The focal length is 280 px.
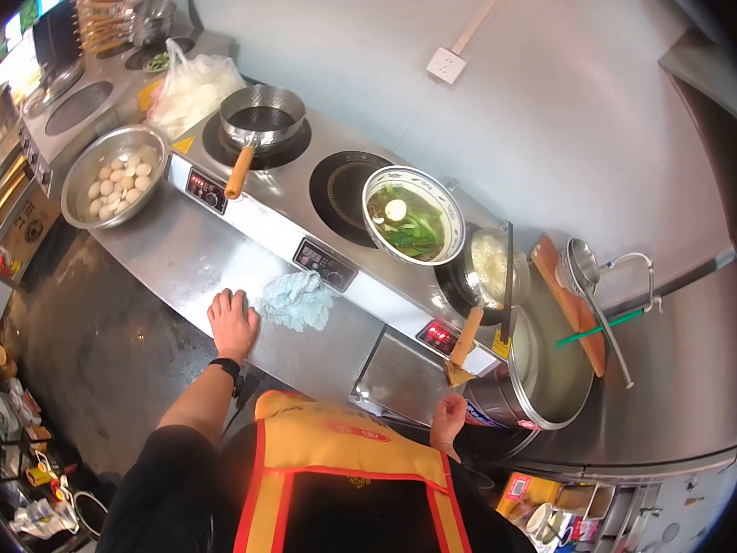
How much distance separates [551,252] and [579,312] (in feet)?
1.01

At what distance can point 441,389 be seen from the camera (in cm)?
70.4

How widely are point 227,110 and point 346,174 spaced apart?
13.29 inches

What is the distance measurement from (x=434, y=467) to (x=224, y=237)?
65.8 cm

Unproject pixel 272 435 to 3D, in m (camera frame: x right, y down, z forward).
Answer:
(-0.100, 0.169, 0.255)

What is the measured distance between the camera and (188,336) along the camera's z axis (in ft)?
3.79

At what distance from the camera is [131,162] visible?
539 mm

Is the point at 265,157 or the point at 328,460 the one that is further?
the point at 265,157

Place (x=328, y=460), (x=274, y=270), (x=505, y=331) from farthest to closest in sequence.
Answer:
(x=274, y=270)
(x=505, y=331)
(x=328, y=460)

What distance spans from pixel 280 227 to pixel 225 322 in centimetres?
23.3

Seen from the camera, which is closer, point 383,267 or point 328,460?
point 328,460

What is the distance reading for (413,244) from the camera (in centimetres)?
56.7

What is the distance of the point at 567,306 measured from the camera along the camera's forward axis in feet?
3.02

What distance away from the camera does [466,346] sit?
0.50 metres

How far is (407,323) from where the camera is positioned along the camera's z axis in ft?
2.28

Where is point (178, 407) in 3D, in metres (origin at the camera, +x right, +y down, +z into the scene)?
(-0.261, 0.182, 0.298)

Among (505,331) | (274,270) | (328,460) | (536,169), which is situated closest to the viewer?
(328,460)

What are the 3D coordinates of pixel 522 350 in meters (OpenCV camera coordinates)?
(0.738, 0.353, 1.183)

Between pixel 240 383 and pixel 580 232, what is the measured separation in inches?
51.13

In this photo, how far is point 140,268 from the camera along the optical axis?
1.714ft

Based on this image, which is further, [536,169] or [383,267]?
[536,169]

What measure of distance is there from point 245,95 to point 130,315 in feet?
4.24

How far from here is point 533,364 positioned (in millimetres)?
1228
